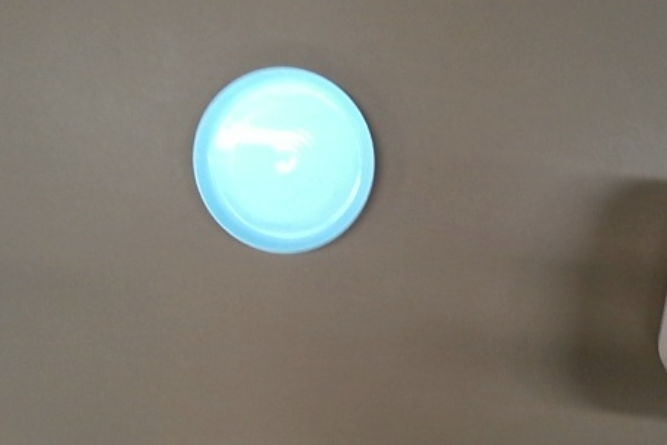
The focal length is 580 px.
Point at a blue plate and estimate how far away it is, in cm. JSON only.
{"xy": [283, 150], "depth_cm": 59.5}
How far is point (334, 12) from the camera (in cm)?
58.0
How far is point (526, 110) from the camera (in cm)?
59.1
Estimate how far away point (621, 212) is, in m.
0.605
